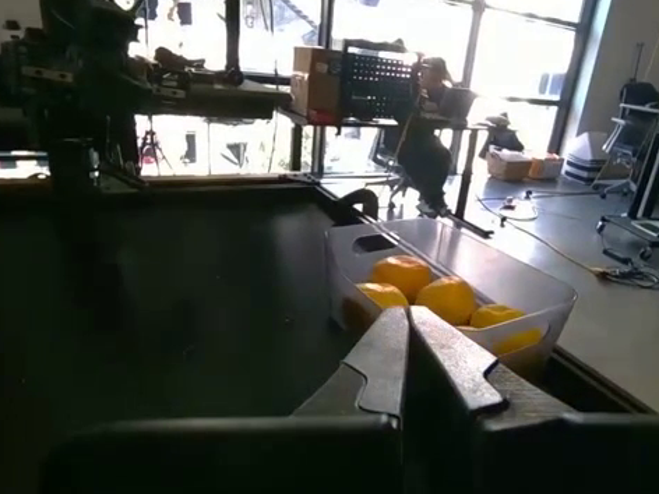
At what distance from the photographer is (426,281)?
0.425 metres

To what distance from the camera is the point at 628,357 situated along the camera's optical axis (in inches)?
78.38

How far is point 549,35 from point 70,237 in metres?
5.057

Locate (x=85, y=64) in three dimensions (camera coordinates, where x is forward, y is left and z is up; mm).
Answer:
(499, 256, 192)

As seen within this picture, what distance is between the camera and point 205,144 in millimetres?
3056

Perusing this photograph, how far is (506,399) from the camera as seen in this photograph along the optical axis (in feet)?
0.197

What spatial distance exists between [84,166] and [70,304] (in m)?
0.299

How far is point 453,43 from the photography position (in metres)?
4.032

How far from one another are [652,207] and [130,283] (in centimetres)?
452.4

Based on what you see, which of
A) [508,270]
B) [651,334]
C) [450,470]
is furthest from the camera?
[651,334]

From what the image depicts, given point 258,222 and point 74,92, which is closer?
point 74,92

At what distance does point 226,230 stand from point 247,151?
2.630 meters

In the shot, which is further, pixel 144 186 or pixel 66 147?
pixel 144 186

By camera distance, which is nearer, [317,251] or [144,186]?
[317,251]

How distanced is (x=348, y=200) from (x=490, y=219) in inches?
131.20

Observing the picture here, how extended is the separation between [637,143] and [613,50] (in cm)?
100.9

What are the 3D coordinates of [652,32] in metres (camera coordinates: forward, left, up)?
(4.326, -3.304, 2.197)

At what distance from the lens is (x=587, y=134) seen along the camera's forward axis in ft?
15.803

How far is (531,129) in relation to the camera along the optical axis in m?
4.807

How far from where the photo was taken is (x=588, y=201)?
4.676m

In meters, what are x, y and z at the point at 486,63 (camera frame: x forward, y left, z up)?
(4.250, -1.520, 1.775)

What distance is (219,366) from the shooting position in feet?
1.187

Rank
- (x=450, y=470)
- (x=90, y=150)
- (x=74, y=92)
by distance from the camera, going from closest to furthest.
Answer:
(x=450, y=470) < (x=74, y=92) < (x=90, y=150)
